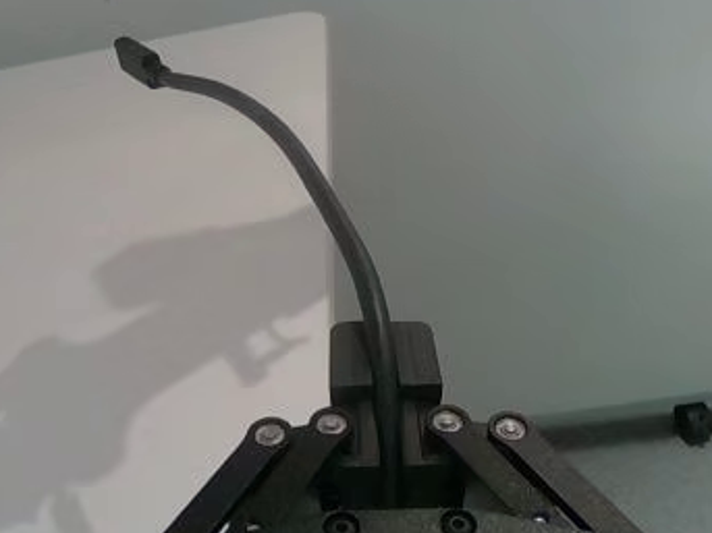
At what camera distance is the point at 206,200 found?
524 mm

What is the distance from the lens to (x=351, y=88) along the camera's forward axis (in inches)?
34.91

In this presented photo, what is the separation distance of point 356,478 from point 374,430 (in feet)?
0.035

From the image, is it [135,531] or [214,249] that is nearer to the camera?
[135,531]

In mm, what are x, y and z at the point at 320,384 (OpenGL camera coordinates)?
(-17, -55, -385)

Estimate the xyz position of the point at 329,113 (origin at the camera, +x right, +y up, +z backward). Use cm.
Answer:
(-1.9, 11.1, -58.8)

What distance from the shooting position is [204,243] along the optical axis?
19.17 inches

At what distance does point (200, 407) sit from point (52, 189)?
0.265 meters

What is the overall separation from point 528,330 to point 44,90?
0.706 m

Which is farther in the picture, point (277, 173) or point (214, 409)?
point (277, 173)

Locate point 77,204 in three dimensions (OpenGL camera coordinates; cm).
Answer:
(-18.7, 4.2, -54.8)

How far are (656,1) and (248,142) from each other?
503 millimetres

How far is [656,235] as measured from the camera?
1038mm

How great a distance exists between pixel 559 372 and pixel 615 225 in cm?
27.3

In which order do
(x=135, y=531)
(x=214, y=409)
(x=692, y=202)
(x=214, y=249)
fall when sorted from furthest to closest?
1. (x=692, y=202)
2. (x=214, y=249)
3. (x=214, y=409)
4. (x=135, y=531)

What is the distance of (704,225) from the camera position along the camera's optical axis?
1.028 metres

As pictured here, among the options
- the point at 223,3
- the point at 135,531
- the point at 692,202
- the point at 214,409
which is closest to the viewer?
the point at 135,531

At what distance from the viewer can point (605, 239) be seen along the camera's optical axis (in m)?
1.037

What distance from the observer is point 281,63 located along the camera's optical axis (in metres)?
0.661

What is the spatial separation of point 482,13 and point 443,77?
81mm

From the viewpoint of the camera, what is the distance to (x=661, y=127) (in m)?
0.932

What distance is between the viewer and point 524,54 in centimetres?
86.9
